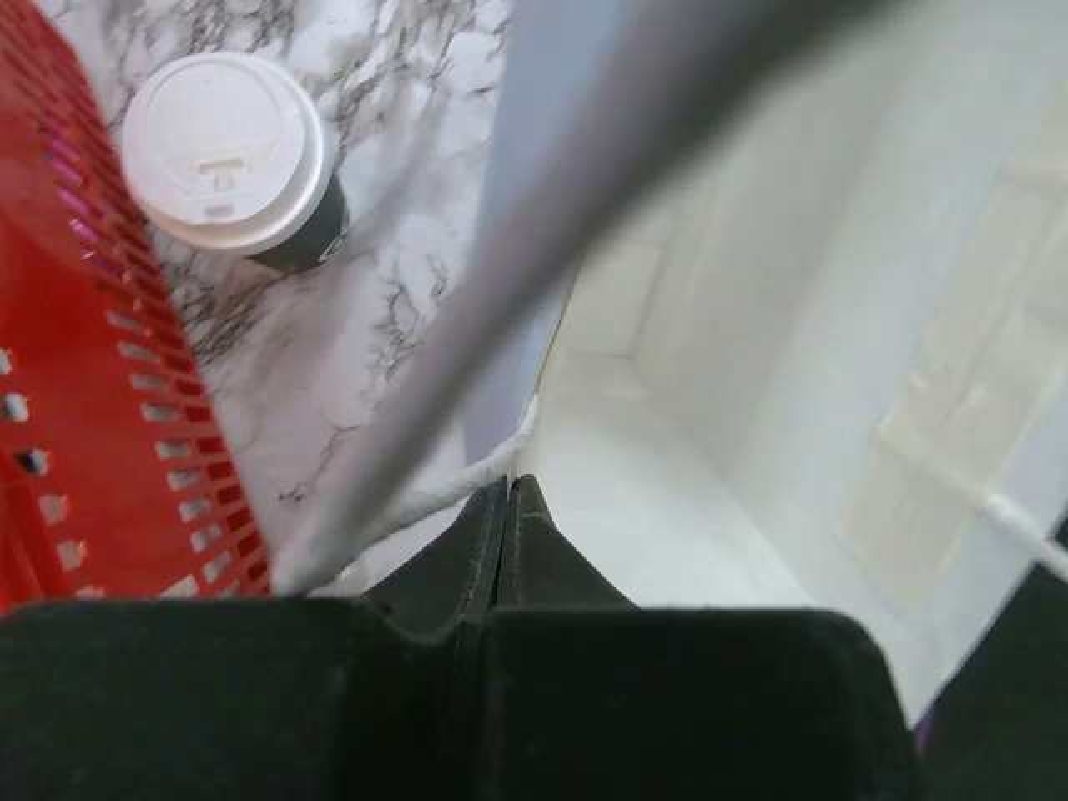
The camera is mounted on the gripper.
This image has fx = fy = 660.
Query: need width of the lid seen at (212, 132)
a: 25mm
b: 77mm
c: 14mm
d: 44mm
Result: b
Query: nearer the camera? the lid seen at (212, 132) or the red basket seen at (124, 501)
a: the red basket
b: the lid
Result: a
